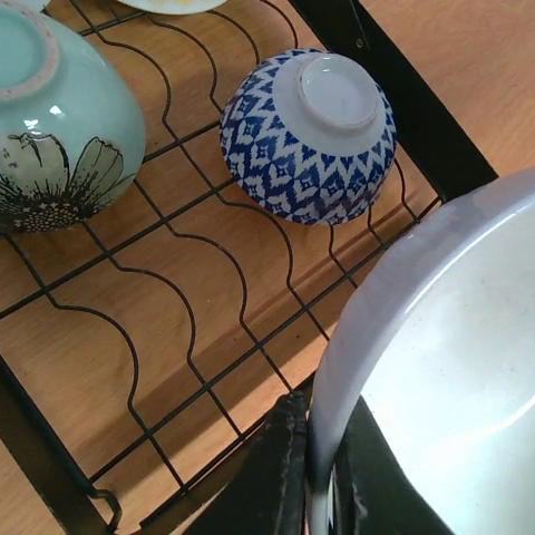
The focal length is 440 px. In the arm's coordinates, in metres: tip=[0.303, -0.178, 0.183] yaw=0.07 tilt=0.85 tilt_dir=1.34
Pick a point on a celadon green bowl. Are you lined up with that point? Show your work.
Celadon green bowl: pixel (56, 130)
Going straight down, the gripper lands at: (225, 417)
Offset right in the image ≈ -0.095 m
Offset up in the image ≈ 0.121 m
Image right, in the arm's axes = (cos(yaw), sin(yaw)) = (cos(0.07), sin(0.07)) = (0.998, 0.070)
Image up, in the arm's axes = (-sin(yaw), cos(yaw)) = (-0.070, 0.998)
Move = offset right × image right + offset up × image up = -0.095 × (0.998, 0.070) + 0.121 × (-0.070, 0.998) = (-0.103, 0.114) m
New position = tip + move = (0.303, -0.178) + (-0.103, 0.114) = (0.200, -0.064) m
Distance to move = √((-0.103)² + 0.114²) = 0.154 m
Lined up (within 0.02 m)? 0.154 ≥ 0.02, so no
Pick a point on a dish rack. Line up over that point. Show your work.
Dish rack: pixel (279, 281)
Going straight down, the gripper lands at: (225, 417)
Offset right in the image ≈ 0.027 m
Offset up in the image ≈ 0.084 m
Image right, in the arm's axes = (cos(yaw), sin(yaw)) = (cos(0.07), sin(0.07)) = (0.998, 0.070)
Image up, in the arm's axes = (-sin(yaw), cos(yaw)) = (-0.070, 0.998)
Move = offset right × image right + offset up × image up = 0.027 × (0.998, 0.070) + 0.084 × (-0.070, 0.998) = (0.021, 0.086) m
New position = tip + move = (0.303, -0.178) + (0.021, 0.086) = (0.324, -0.092) m
Distance to move = √(0.021² + 0.086²) = 0.089 m
Already lined up (within 0.02 m)? 0.089 ≥ 0.02, so no
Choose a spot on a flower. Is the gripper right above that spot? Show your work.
Flower: pixel (33, 195)
Going straight down, the gripper lands at: (225, 417)
Offset right in the image ≈ -0.104 m
Offset up in the image ≈ 0.098 m
Image right, in the arm's axes = (cos(yaw), sin(yaw)) = (cos(0.07), sin(0.07)) = (0.998, 0.070)
Image up, in the arm's axes = (-sin(yaw), cos(yaw)) = (-0.070, 0.998)
Move = offset right × image right + offset up × image up = -0.104 × (0.998, 0.070) + 0.098 × (-0.070, 0.998) = (-0.111, 0.091) m
New position = tip + move = (0.303, -0.178) + (-0.111, 0.091) = (0.192, -0.087) m
Distance to move = √((-0.111)² + 0.091²) = 0.144 m
Lined up (within 0.02 m)? 0.144 ≥ 0.02, so no
